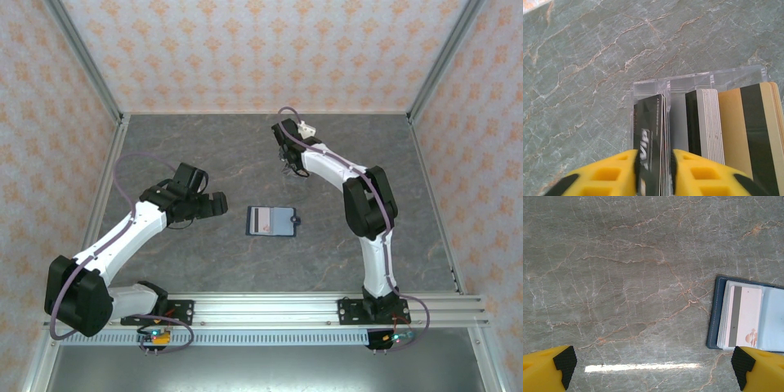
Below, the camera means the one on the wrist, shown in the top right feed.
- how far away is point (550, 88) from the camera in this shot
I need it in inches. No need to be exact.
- about 8 inches
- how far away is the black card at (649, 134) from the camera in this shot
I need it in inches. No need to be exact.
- about 5 inches
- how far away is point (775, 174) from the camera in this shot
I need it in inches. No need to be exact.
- about 4 inches
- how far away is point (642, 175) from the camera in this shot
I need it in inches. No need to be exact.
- about 5 inches
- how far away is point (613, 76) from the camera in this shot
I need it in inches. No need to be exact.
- about 8 inches
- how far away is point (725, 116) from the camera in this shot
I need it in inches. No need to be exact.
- about 5 inches
